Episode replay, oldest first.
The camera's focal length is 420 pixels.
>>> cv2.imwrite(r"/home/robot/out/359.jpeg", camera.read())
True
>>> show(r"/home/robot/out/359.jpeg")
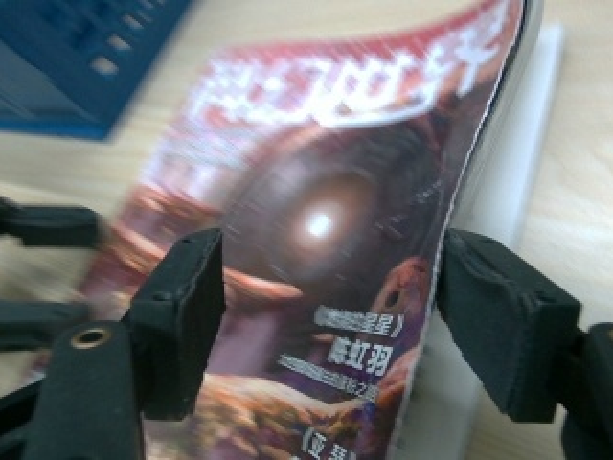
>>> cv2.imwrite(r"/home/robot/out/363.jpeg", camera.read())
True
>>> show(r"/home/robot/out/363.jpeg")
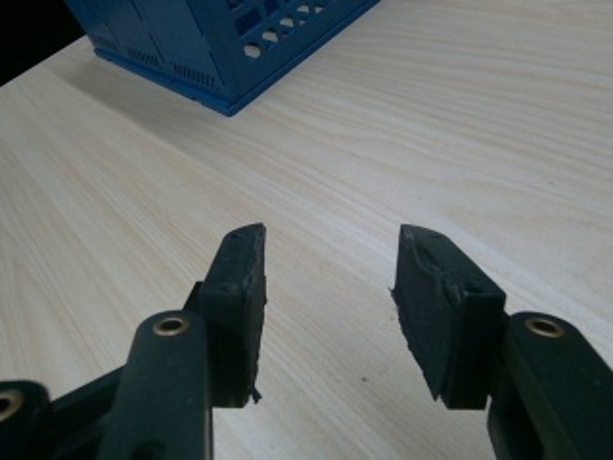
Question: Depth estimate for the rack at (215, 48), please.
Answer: Roughly 0.267 metres

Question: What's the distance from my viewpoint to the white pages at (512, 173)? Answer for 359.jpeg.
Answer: Roughly 0.152 metres

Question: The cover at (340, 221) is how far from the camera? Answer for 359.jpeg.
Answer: Roughly 0.169 metres

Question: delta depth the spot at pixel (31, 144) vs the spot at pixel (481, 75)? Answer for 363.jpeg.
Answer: Roughly 0.090 metres

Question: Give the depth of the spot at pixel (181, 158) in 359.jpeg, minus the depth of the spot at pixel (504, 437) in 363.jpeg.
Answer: 0.162 metres

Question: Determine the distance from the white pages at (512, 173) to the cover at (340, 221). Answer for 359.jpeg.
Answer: Roughly 0.066 metres

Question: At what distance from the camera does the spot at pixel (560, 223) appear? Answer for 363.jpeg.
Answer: Roughly 0.180 metres

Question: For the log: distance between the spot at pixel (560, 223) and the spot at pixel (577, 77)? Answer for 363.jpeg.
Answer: Roughly 0.106 metres

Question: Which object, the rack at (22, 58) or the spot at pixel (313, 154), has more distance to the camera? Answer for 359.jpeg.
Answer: The rack at (22, 58)

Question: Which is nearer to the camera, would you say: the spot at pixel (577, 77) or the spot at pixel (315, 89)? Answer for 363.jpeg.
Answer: The spot at pixel (577, 77)

